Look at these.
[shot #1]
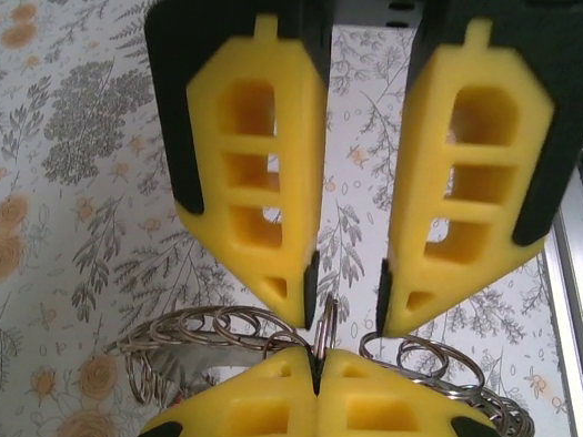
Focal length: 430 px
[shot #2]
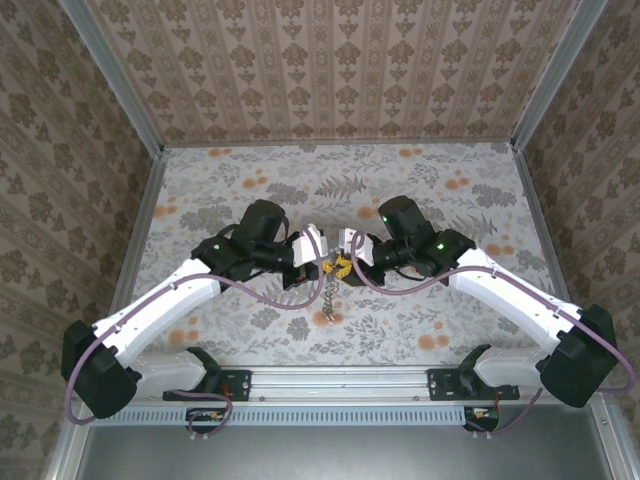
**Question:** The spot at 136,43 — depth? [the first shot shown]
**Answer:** Approximately 472 mm.

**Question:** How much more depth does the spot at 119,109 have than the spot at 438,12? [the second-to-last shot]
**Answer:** Approximately 360 mm.

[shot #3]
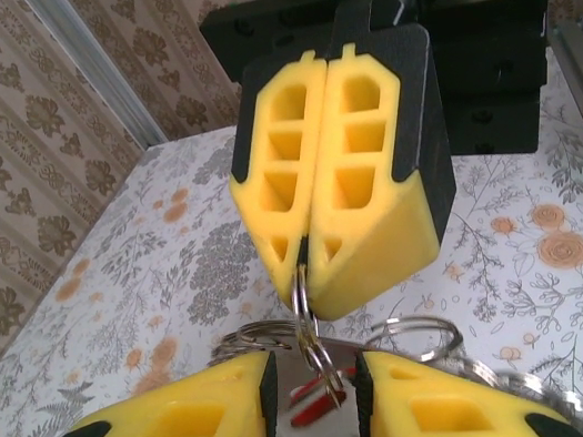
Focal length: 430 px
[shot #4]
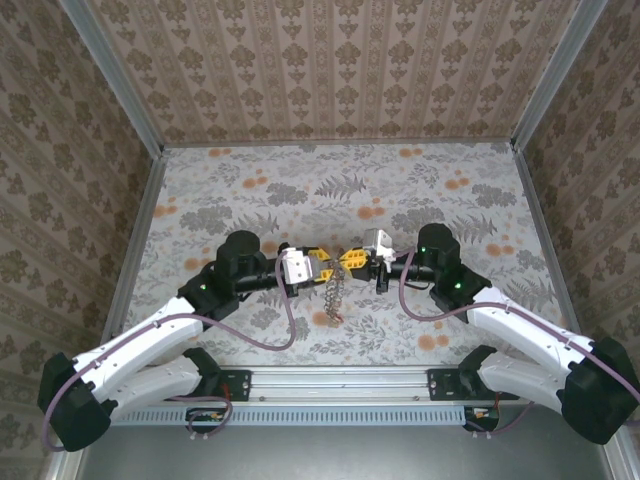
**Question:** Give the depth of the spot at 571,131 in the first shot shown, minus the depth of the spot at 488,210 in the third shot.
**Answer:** -348 mm.

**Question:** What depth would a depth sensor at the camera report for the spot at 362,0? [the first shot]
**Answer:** Approximately 95 mm.

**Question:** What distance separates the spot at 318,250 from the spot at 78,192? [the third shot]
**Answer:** Approximately 754 mm.

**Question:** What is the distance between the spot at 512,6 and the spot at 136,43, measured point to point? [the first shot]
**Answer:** Approximately 484 mm.

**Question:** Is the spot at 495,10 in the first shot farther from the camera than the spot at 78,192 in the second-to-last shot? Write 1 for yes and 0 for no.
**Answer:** 0

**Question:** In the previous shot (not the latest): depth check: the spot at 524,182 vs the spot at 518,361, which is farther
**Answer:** The spot at 524,182.

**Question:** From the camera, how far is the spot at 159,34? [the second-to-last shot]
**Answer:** Approximately 743 mm.

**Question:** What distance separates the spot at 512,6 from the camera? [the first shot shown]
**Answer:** Approximately 60 mm.

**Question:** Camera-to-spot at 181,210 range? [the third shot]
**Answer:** Approximately 645 mm.

